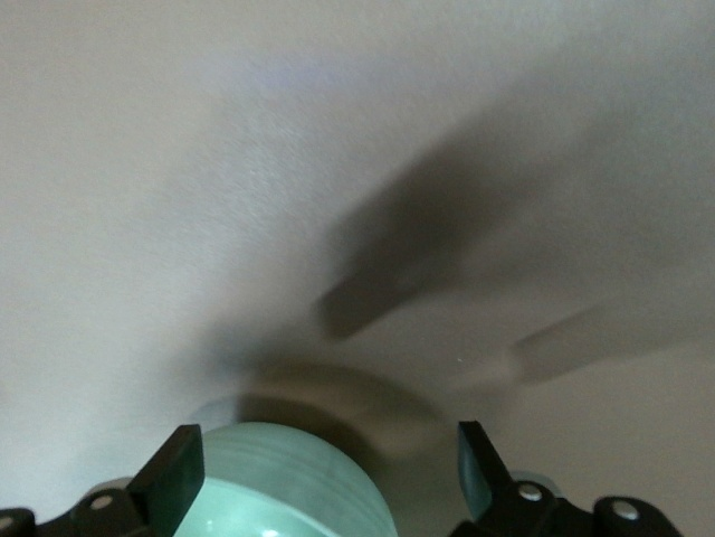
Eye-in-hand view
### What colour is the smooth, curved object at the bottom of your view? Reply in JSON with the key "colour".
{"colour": "pale green"}

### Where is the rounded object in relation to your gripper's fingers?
The rounded object is between my two gripper fingers.

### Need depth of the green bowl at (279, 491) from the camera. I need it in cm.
15.9

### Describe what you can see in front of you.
A smooth, rounded, bowl-like object in pale green is at the bottom of the view, between the two black fingers of my gripper. The rest of the view is a plain, pale surface with several soft dark shadows across it.

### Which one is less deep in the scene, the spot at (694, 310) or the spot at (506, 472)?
spot at (506, 472)

